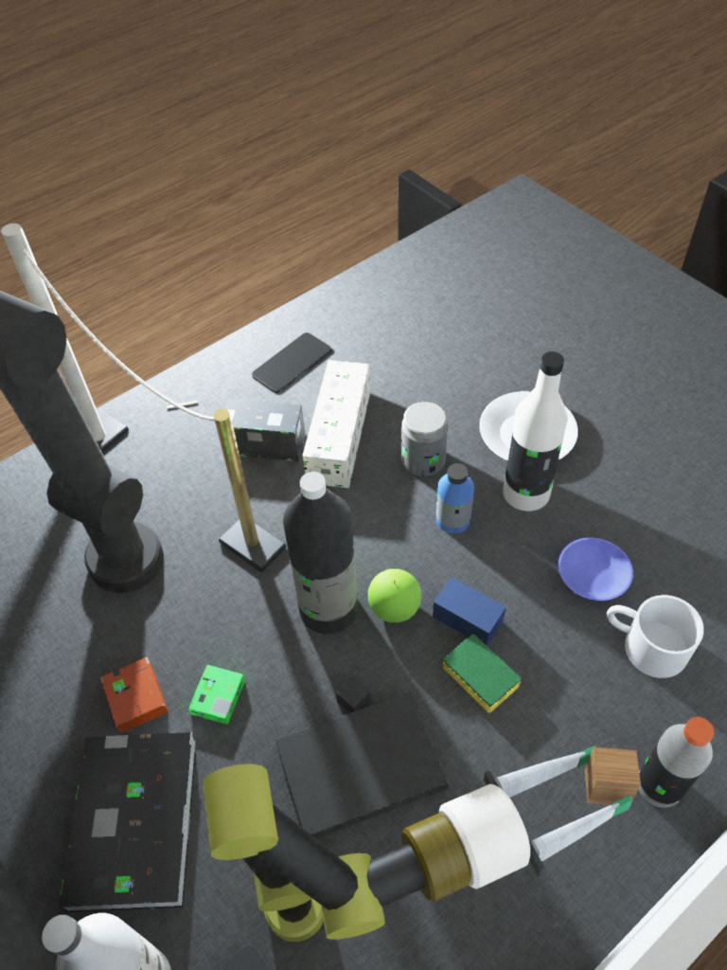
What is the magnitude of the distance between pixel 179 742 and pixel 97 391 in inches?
58.79

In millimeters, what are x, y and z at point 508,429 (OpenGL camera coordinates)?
(248, 95, -1496)

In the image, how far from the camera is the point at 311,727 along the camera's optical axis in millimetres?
1170

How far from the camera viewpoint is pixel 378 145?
3112mm

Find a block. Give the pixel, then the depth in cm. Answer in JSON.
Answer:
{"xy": [611, 775], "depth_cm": 88.7}

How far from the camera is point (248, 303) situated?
263.1 cm

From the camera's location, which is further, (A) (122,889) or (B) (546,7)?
(B) (546,7)

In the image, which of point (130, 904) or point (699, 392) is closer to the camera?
point (130, 904)

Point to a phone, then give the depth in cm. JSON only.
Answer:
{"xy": [291, 362], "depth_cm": 160.3}

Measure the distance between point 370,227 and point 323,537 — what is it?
6.437ft

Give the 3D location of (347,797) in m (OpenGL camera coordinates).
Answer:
(-0.020, -0.397, -1.114)

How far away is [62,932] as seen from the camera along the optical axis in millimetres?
776

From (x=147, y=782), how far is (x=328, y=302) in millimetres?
965

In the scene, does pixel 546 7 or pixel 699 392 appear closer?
pixel 699 392

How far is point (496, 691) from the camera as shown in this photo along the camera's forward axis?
3.902ft

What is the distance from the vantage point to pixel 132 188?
2.999m

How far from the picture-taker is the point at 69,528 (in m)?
1.406

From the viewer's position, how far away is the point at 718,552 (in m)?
1.342

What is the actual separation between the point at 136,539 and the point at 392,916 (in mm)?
627
